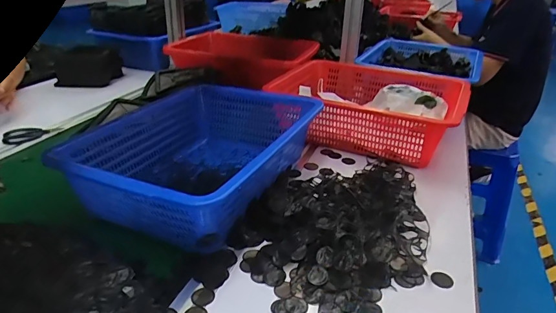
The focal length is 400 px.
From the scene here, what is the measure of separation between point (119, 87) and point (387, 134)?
2.575ft

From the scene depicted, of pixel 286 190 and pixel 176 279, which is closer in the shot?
pixel 176 279

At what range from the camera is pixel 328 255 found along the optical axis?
52.7 centimetres

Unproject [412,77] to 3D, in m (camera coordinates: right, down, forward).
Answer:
(0.325, -0.192, 0.971)

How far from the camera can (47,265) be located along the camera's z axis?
18.17 inches

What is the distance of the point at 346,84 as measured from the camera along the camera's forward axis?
1.008 metres

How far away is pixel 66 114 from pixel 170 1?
42.3 centimetres

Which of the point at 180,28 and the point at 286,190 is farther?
the point at 180,28

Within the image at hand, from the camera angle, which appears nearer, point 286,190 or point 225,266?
point 225,266

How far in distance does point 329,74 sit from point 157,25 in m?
0.538

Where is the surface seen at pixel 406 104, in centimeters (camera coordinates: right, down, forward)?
(29.4, -11.9, 91.3)

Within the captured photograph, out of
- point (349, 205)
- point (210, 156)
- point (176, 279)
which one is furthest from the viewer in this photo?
point (210, 156)

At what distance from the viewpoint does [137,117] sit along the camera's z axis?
0.731m

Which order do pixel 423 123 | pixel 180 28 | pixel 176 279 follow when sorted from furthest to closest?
pixel 180 28
pixel 423 123
pixel 176 279

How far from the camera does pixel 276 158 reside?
2.243 ft

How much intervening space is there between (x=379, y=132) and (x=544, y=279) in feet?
4.083

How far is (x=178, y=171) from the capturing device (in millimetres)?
734

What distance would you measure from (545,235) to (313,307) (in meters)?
1.764

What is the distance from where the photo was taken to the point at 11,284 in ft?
1.411

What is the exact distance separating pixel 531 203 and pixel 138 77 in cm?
195.4

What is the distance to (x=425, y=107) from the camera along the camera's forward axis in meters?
0.891

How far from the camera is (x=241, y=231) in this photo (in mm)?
576

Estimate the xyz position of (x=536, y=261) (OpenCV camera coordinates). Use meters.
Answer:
(1.057, 0.430, 1.641)
